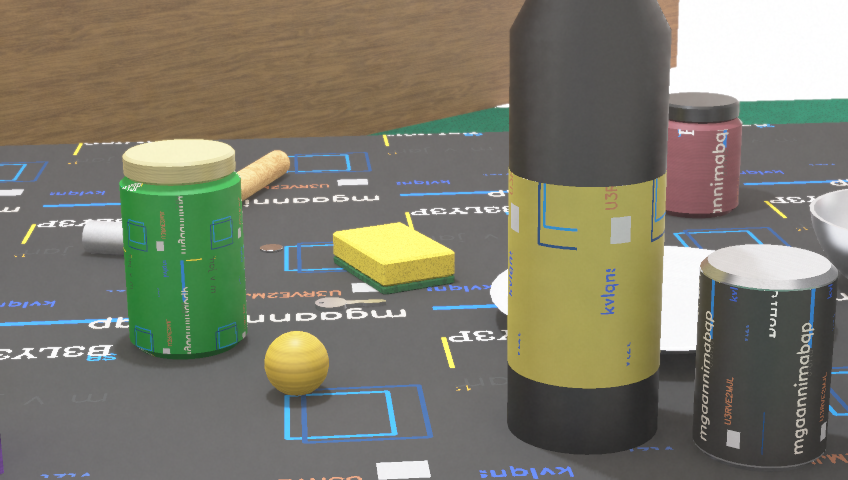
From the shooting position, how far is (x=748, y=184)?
4.721ft

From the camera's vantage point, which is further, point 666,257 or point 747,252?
point 666,257

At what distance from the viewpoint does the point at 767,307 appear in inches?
31.61

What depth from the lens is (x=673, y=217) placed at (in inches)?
52.37

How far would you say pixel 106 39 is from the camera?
436.4 centimetres

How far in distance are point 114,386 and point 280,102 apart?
395.3 cm

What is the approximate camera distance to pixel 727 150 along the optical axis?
1310mm

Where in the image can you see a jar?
(703, 154)

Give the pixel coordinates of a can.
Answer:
(764,356)

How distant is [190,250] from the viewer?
3.220 feet

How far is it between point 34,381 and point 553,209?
0.37 m

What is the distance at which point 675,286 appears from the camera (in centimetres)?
113.2

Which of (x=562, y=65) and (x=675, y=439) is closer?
(x=562, y=65)

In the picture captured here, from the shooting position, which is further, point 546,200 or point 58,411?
point 58,411

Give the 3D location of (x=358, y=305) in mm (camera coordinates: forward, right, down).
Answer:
(1107, -47, 47)

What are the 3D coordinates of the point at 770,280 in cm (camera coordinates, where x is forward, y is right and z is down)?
(80.2, 18.2, 2.1)

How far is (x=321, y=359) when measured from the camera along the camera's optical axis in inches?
36.67

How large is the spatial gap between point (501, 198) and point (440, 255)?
264 mm

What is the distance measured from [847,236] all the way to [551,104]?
0.36 metres
